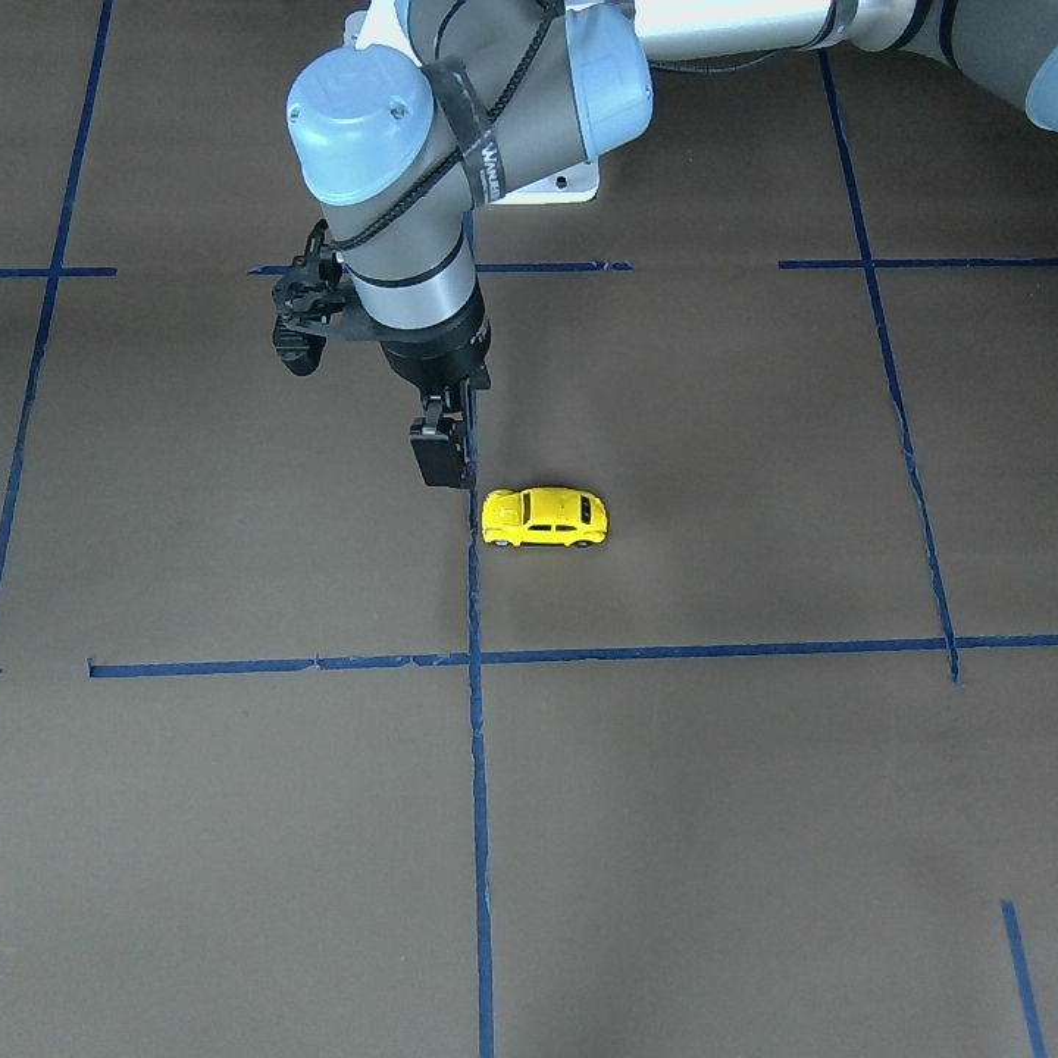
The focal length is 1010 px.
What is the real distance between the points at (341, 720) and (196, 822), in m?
0.13
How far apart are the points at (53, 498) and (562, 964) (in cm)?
57.4
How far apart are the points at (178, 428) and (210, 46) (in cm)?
47.4
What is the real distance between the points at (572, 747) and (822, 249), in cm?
56.9
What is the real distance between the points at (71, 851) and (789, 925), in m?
0.54
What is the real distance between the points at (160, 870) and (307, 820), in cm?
11.1
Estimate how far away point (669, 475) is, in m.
0.91
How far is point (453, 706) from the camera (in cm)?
81.6
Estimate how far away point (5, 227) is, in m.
0.99
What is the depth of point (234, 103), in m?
1.07
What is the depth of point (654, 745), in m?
0.81
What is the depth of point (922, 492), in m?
0.92
